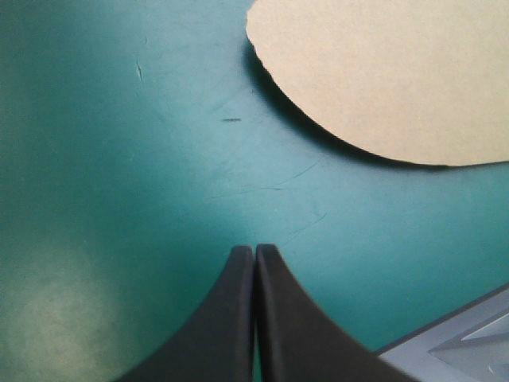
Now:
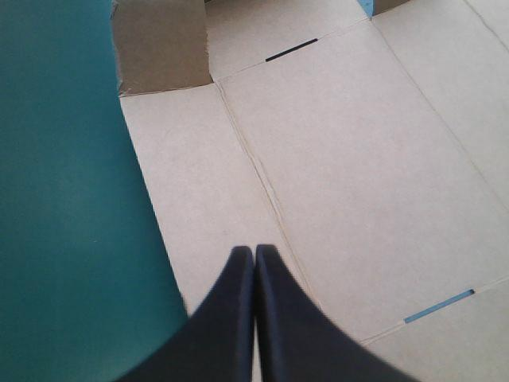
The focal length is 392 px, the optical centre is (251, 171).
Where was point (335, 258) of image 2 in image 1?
out of view
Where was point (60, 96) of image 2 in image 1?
out of view
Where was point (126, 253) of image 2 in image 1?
out of view
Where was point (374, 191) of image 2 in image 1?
out of view
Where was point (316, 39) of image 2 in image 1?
out of view
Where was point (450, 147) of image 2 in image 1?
out of view
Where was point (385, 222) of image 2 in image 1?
out of view
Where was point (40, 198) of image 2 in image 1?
out of view
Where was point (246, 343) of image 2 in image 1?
on the gripper
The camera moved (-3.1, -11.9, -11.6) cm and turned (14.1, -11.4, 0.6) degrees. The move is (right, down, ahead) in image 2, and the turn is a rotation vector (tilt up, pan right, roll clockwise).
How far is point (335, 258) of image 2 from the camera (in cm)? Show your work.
In image 1: out of view, so can't triangulate
Estimated depth ≈ 33.3 cm
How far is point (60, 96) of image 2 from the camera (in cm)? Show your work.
In image 1: out of view, so can't triangulate
Estimated depth ≈ 43.3 cm
